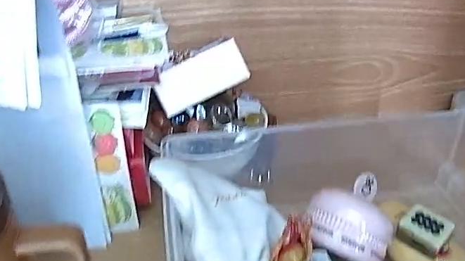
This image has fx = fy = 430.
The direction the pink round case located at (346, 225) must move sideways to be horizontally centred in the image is left.
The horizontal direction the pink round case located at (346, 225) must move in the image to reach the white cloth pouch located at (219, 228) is left.
